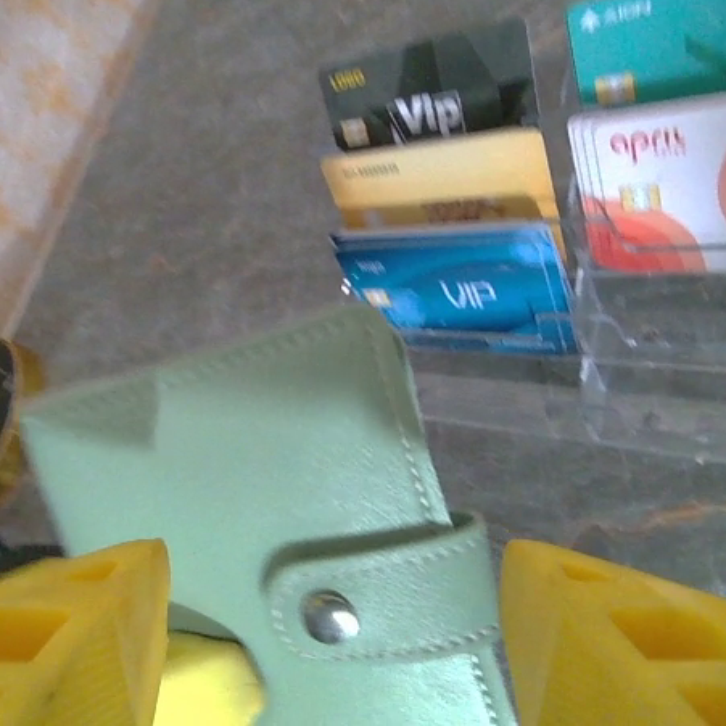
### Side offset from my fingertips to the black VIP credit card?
0.043 m right

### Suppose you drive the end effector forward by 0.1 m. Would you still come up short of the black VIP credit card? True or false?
true

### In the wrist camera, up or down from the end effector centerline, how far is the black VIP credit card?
0.056 m up

